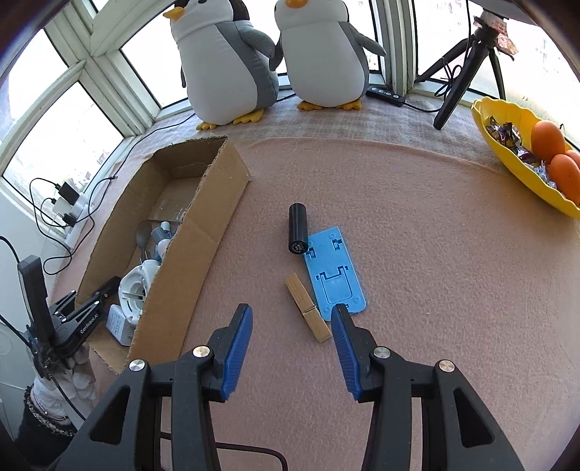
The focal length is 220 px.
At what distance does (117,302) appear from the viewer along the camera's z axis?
0.23 meters

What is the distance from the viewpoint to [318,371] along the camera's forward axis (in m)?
0.15

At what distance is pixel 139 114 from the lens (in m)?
0.47

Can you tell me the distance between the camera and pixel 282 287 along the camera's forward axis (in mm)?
192

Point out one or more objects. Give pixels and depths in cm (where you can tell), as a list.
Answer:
- wooden clothespin (308, 308): 16.7 cm
- blue flat stand (334, 272): 18.0 cm
- black cylinder (298, 228): 18.7 cm
- yellow bowl (508, 145)
- black tripod (460, 83)
- box (203, 225): 19.5 cm

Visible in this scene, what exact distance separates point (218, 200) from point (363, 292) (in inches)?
6.21

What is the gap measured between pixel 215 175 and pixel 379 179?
0.17 m

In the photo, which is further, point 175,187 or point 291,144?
point 175,187

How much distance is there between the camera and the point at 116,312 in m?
0.20

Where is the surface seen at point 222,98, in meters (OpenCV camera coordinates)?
(-0.116, -0.261, 0.302)

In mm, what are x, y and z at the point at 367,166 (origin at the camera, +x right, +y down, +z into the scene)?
(85, -96, 227)

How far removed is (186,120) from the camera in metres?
0.44

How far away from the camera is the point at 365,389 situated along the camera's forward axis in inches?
2.42

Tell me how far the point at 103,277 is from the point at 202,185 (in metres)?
0.21

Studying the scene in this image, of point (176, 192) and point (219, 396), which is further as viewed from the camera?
point (176, 192)

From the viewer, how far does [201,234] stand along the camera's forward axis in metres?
0.20

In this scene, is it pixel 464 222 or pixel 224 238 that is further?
pixel 224 238

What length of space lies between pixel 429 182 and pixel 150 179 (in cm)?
37.1
